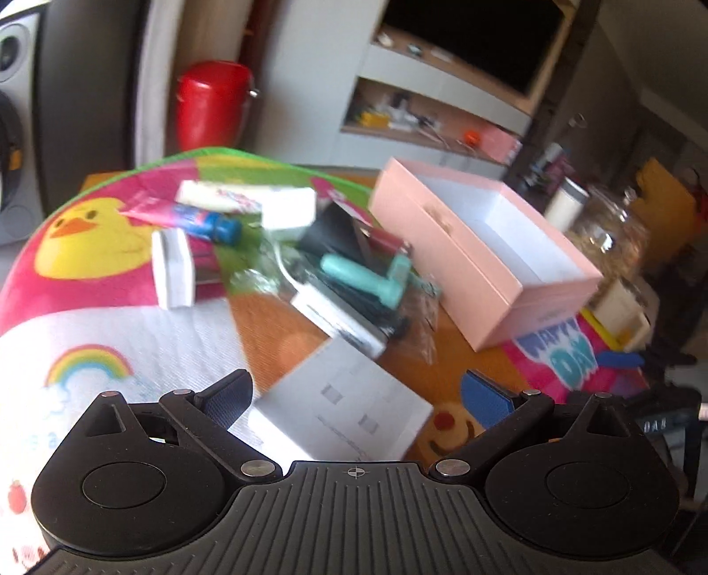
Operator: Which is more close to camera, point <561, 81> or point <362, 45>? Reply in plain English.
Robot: I'd say point <362, 45>.
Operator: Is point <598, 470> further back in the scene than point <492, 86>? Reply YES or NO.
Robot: NO
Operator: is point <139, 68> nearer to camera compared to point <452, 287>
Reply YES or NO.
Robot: NO
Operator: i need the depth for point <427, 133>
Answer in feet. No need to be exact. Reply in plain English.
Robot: Roughly 8 feet.
